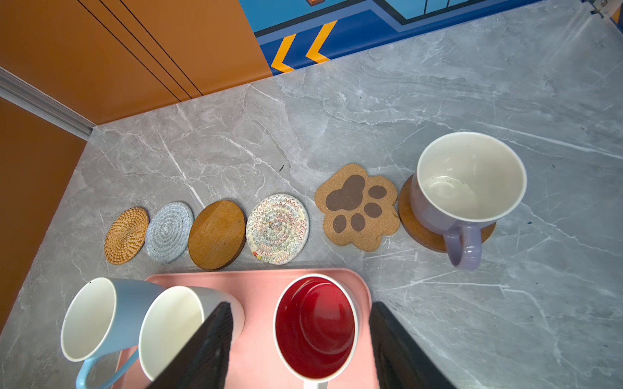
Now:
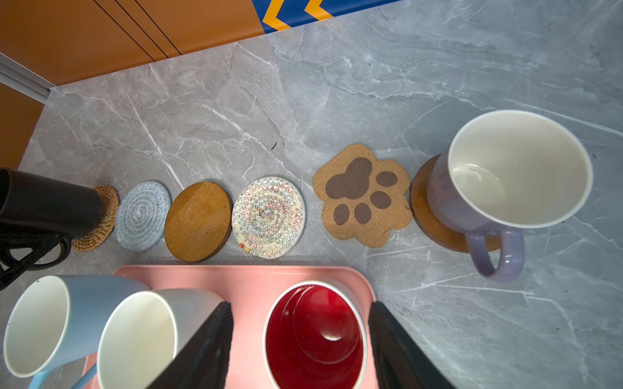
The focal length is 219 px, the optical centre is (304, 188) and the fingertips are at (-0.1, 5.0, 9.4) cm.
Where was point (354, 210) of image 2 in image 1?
[351, 219]
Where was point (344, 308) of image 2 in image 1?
[343, 302]
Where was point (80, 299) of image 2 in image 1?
[125, 296]
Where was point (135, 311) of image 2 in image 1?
[169, 304]
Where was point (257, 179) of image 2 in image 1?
[267, 197]
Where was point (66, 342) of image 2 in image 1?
[114, 331]
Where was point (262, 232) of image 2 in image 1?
[272, 242]
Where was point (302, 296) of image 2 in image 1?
[307, 294]
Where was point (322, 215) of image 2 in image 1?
[323, 225]
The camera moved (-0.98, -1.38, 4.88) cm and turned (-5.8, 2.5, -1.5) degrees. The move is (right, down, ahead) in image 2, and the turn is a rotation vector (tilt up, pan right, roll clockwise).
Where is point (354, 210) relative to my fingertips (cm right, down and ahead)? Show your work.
In image 1: (351, 219)
Lens distortion: small
Without the rotation = (351, 219) rotated by (5.8, -2.5, 1.5) degrees = (340, 198)
Parallax in x = 340 - 354 = -14 px
Pixels from centre = 340 - 304 = 36 px
Depth = (focal length * move right - pixels from centre * move ahead) / parallax = (219 * (-0.98) - 36 * 4.88) / (-14) = (-214.62 - 175.68) / (-14) = -390.3 / (-14) = 27.9 cm
Right of the camera ~ 6.5 cm
Down from the camera ~ 2.7 cm
Offset = (right, down, depth) - fingertips = (6.5, 2.7, 27.9) - (-0.1, 5.0, 9.4) = (6.6, -2.3, 18.5) cm
Would the fingertips close on that exact spot? no
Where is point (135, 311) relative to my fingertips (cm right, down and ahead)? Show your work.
In image 1: (169, 304)
Lens distortion: small
Without the rotation = (169, 304) rotated by (5.8, -2.5, 1.5) degrees = (159, 276)
Parallax in y = 276 - 311 = -35 px
Pixels from centre = 276 - 188 = 88 px
Depth = (focal length * move down - pixels from centre * move ahead) / parallax = (219 * (-1.38) - 88 * 4.88) / (-35) = (-302.22 - 429.44) / (-35) = -731.66 / (-35) = 20.9 cm
Right of the camera ~ -16.1 cm
Down from the camera ~ 11.1 cm
Offset = (right, down, depth) - fingertips = (-16.1, 11.1, 20.9) - (-0.1, 5.0, 9.4) = (-16.0, 6.1, 11.5) cm
Would the fingertips close on that exact spot? no
